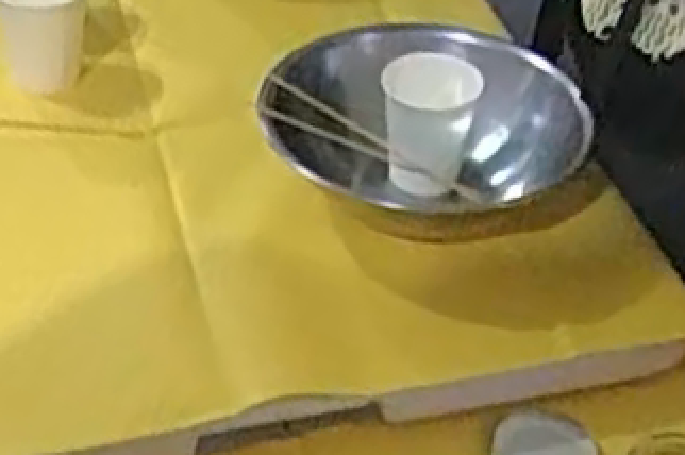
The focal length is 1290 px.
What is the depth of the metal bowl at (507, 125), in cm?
97.2
